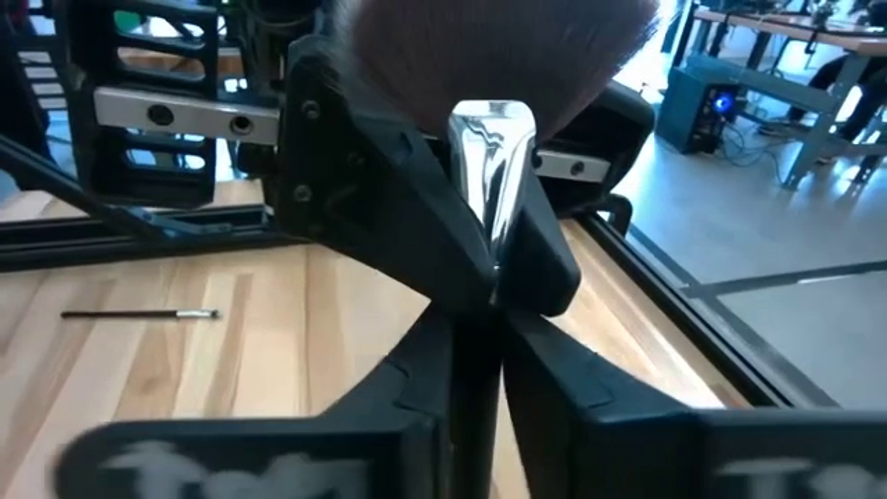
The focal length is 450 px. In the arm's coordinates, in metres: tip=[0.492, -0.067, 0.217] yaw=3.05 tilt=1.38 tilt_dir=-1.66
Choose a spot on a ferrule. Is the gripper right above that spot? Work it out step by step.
Ferrule: pixel (494, 180)
Spot straight below the gripper: (484, 321)
Offset right in the picture ~ 0.001 m
Offset up in the picture ~ 0.012 m
Picture right, in the arm's axes = (cos(yaw), sin(yaw)) = (cos(3.05), sin(3.05)) = (-0.996, 0.091)
Picture up, in the arm's axes = (-sin(yaw), cos(yaw)) = (-0.091, -0.996)
Move = offset right * picture right + offset up * picture up = 0.001 * (-0.996, 0.091) + 0.012 * (-0.091, -0.996) = (-0.002, -0.012) m
Goal = tip + move = (0.492, -0.067) + (-0.002, -0.012) = (0.490, -0.079) m
Length of the move = sqrt((-0.002)**2 + (-0.012)**2) = 0.012 m
Lined up (within 0.02 m)? 0.012 < 0.02, so yes
